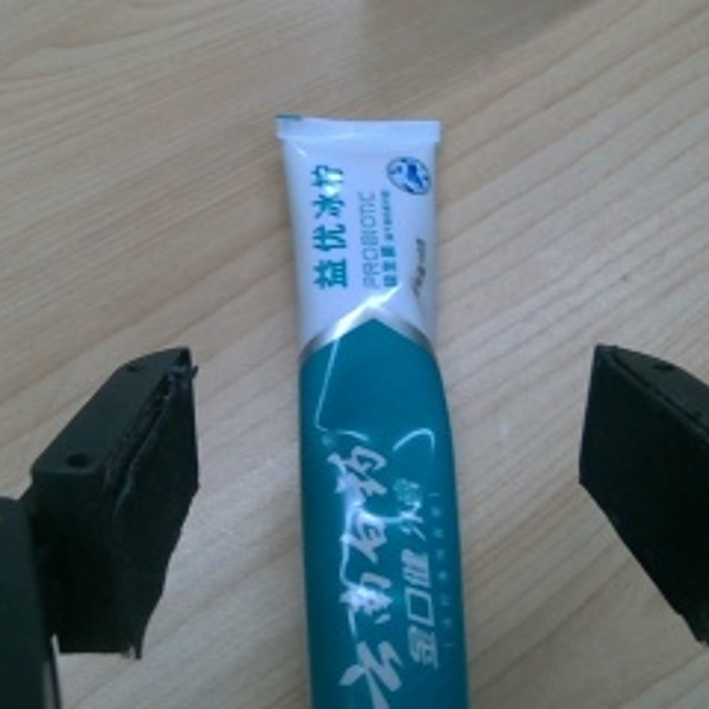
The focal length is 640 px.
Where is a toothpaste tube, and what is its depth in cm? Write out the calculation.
Position in the image: (376, 444)
Edges: (300, 416), (447, 408)
Span in pixels = √((447 - 300)² + (416 - 408)²) = 147 px
Real span ≈ 3.4 cm
Distance from the camera = focal length × real span / span in pixels = 640 × 3.4 / 147 = 14.8 cm
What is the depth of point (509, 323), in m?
0.171
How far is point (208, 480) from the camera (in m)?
0.162
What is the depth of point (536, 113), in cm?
19.2
